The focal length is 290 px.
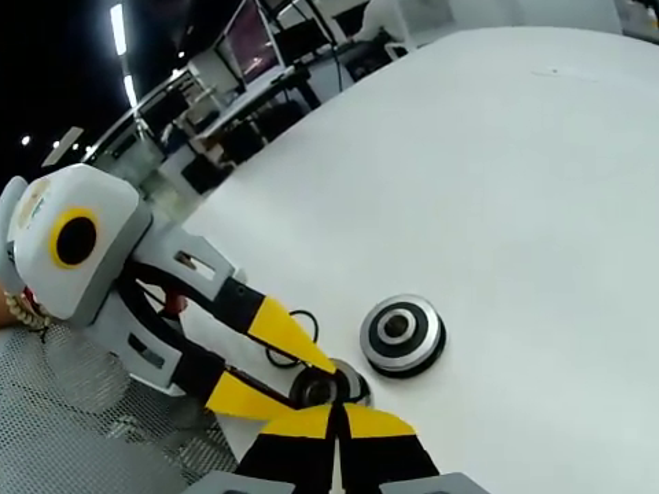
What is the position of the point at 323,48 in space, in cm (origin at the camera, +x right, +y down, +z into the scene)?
(-7.2, -190.2, 231.8)

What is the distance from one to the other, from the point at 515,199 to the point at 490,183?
0.030m

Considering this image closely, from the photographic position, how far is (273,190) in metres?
0.390

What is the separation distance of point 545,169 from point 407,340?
183 millimetres

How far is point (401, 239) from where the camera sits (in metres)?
0.209

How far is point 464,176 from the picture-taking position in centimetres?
22.4

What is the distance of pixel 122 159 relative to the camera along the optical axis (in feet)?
13.112

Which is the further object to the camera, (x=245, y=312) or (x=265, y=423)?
(x=265, y=423)

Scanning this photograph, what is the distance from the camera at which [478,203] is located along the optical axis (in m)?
0.195

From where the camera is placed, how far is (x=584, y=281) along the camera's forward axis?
11.4cm

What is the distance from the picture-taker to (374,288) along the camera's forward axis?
0.620ft

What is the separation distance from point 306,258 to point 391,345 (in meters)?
0.130

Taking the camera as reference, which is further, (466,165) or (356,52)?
(356,52)

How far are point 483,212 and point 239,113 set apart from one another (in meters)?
0.595

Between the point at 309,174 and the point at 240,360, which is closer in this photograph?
the point at 240,360

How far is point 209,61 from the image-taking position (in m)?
4.275

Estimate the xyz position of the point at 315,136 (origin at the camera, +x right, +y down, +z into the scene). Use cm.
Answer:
(-2.6, -19.1, 47.8)

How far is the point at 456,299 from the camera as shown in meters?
0.153

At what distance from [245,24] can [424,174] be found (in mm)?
687

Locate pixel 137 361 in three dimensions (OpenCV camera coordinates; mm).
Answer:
(-98, 57, 116)

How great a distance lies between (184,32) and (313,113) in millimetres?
573

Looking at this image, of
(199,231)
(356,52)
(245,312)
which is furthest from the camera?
(356,52)

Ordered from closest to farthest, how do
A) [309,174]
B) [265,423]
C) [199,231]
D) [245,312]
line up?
[245,312] < [265,423] < [309,174] < [199,231]
